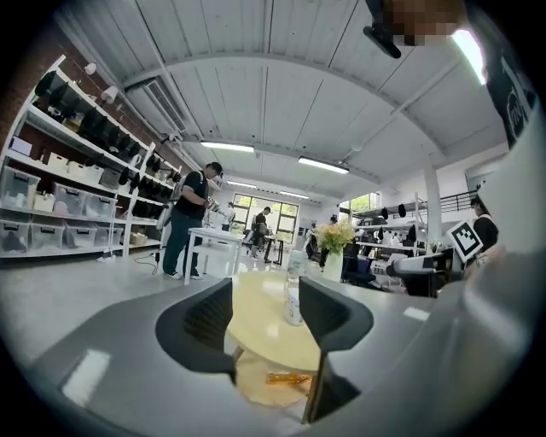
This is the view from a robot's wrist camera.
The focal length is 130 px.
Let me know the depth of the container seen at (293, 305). roughly 10.5 in
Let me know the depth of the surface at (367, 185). roughly 140.5 in
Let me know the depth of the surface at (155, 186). roughly 76.9 in
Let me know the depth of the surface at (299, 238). roughly 201.7 in
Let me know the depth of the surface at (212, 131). roughly 100.0 in
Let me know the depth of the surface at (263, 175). roughly 182.9 in
